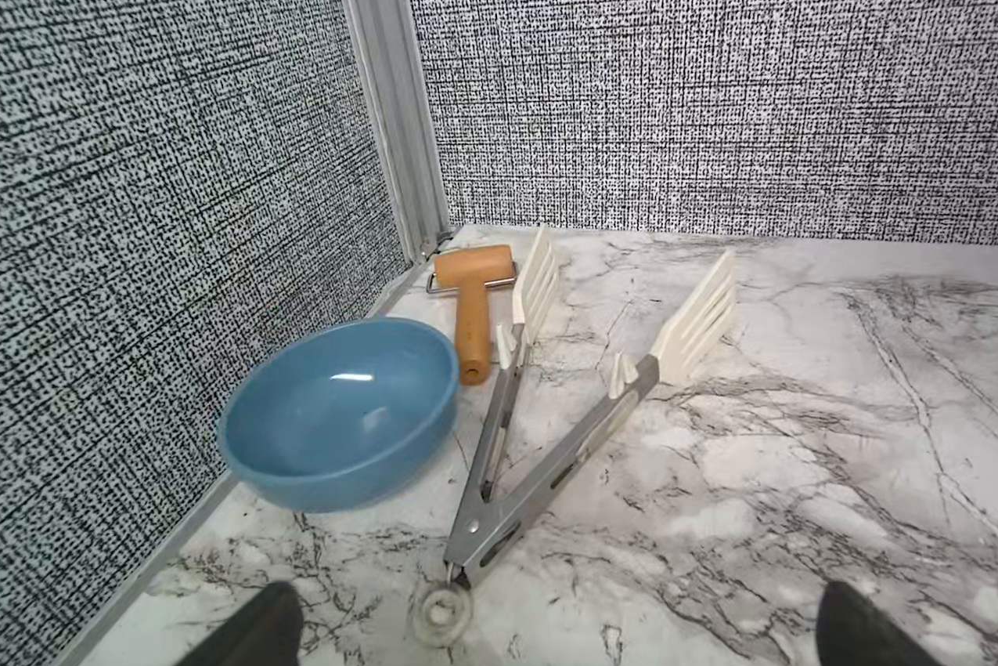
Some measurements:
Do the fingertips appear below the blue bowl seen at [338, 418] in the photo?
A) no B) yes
B)
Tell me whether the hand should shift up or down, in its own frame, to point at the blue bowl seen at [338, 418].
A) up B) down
B)
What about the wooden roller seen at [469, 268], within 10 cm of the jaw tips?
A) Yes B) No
B)
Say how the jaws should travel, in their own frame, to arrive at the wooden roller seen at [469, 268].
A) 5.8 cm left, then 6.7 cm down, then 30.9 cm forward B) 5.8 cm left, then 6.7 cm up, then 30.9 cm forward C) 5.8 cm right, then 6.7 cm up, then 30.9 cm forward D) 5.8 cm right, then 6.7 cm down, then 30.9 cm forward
A)
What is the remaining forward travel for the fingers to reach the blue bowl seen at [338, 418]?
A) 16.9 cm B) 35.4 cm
A)
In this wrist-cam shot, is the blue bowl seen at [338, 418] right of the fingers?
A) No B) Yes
A)
